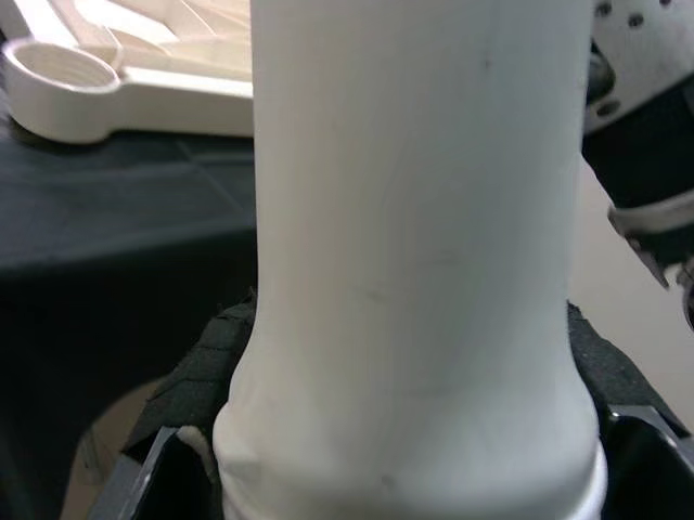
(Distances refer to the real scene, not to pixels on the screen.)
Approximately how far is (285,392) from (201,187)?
0.817 ft

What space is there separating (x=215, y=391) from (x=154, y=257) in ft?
0.58

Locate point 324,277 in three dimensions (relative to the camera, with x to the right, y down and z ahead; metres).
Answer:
(-0.004, 0.002, 0.060)

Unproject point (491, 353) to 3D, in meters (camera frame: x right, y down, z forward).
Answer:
(0.018, 0.012, 0.058)

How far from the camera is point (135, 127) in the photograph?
293 millimetres

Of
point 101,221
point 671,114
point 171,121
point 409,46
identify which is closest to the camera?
point 409,46

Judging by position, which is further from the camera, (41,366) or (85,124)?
(85,124)

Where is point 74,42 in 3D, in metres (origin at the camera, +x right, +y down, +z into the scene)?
(-0.195, -0.153, 0.308)

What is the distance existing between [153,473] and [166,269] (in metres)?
0.18

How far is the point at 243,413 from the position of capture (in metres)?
0.06

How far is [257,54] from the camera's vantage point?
66mm

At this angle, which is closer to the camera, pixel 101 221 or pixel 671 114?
pixel 671 114

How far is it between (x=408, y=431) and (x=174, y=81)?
12.53 inches

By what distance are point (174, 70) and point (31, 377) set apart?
25.4cm

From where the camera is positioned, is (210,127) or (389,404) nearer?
(389,404)

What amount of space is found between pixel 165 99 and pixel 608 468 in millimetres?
318

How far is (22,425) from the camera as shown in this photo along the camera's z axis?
18.1 centimetres

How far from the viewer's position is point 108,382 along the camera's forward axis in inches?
8.71

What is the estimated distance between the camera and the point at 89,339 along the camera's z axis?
199 mm

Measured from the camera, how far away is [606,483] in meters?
0.06

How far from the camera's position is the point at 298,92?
60mm

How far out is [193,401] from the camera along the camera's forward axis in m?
0.07

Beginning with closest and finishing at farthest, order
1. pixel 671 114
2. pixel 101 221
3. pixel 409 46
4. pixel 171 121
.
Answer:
pixel 409 46, pixel 671 114, pixel 101 221, pixel 171 121
